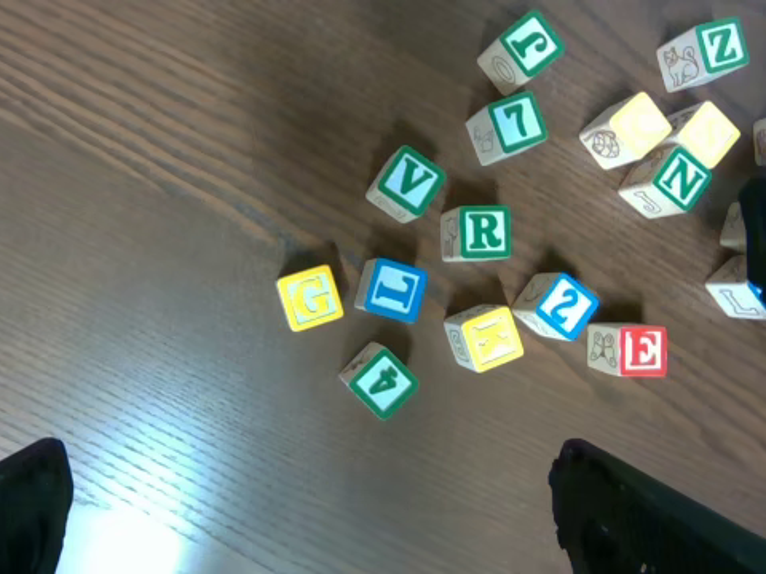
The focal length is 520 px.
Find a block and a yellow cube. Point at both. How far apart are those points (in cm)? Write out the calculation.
Block: pixel (706, 55), depth: about 30.4 cm
Yellow cube: pixel (308, 292), depth: about 28.1 cm
Gap across the image: about 27.4 cm
Depth gap = 30.4 - 28.1 = 2.3 cm
Distance = sqrt(gap across the image^2 + depth gap^2) = sqrt(27.4^2 + 2.3^2) = 27.5 cm
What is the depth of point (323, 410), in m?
0.31
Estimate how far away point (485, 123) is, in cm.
29.8
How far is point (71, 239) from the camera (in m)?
0.30
